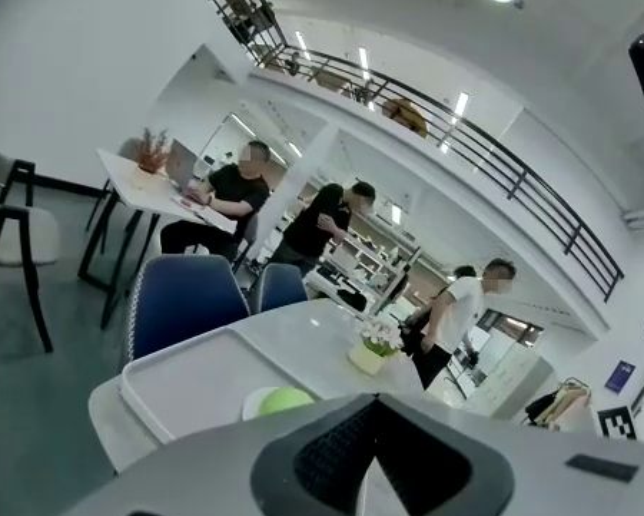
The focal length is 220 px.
(1) Give a pixel on the tray, and its distance along the optical axis in centimetres. Answer "can't see it" if you can't see it.
Solution: (182,374), 31 centimeters
(2) Give me the range from the camera to point (530,177).
Solution: 236 centimeters
